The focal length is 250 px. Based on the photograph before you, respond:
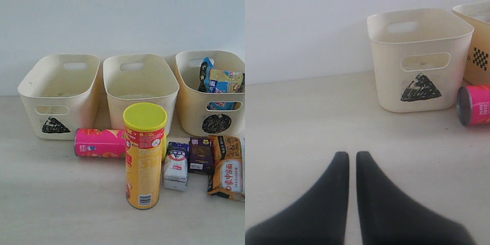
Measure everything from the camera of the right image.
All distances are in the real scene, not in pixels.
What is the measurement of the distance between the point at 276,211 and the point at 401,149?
0.657ft

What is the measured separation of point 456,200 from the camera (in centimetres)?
32.1

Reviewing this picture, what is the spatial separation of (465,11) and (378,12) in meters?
0.198

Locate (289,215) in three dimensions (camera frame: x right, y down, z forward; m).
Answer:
(-0.020, 0.024, 0.065)

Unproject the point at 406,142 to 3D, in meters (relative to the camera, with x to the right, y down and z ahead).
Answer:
(0.064, 0.032, 0.416)

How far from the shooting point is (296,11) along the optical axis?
56.1 cm

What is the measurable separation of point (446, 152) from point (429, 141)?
33 millimetres

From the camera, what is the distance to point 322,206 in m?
0.071

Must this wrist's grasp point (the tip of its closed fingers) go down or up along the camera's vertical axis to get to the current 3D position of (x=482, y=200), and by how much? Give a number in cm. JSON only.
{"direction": "down", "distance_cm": 6.8}

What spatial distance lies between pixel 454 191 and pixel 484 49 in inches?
10.57

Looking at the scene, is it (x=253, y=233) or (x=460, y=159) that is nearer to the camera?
(x=253, y=233)

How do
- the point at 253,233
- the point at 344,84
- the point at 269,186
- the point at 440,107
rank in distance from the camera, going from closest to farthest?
the point at 253,233 → the point at 269,186 → the point at 440,107 → the point at 344,84

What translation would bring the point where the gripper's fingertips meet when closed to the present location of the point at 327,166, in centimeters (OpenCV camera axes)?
(-5.6, 4.0, 25.9)

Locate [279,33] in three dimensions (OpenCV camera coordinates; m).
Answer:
(-0.208, -0.213, 0.583)

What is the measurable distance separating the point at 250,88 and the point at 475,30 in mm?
531

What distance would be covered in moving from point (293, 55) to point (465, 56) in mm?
406

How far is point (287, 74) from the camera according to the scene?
65.0 cm

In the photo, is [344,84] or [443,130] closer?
[443,130]

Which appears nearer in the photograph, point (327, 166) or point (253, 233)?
point (253, 233)

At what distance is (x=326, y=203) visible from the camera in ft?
0.237

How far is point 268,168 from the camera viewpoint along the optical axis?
385mm

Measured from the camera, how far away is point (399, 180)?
352 mm

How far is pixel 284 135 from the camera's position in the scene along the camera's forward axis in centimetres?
45.2

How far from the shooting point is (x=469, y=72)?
529 mm

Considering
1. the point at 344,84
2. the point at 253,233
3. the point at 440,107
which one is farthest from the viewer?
the point at 344,84

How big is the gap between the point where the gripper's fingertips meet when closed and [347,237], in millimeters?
195

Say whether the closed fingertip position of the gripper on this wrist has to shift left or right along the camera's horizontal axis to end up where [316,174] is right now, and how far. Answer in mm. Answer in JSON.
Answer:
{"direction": "left", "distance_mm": 70}
